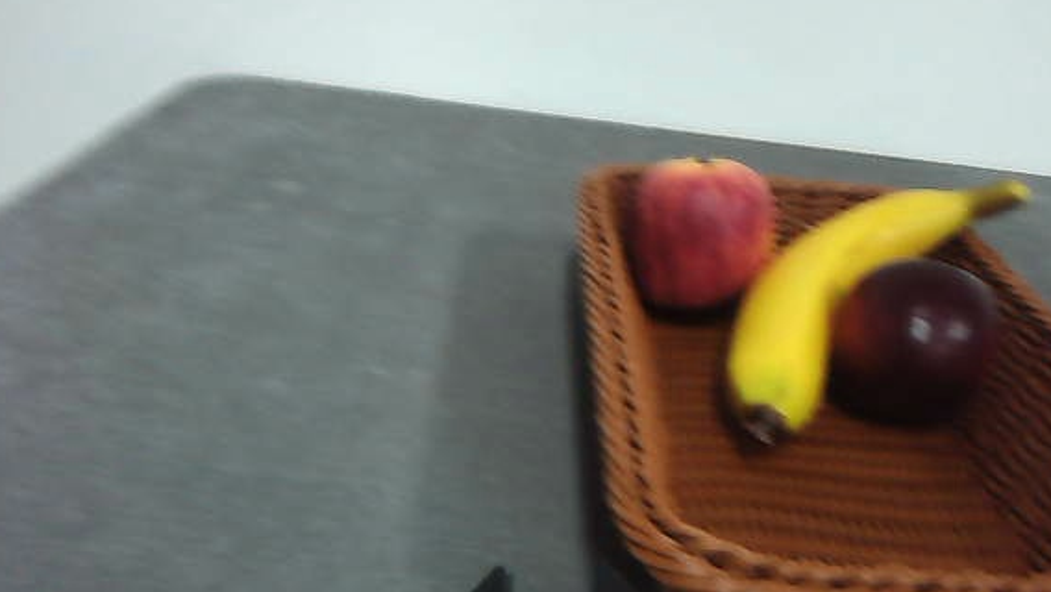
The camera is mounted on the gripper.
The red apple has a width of 6.8 cm.
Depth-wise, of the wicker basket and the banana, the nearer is the wicker basket.
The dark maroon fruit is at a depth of 32.9 cm.
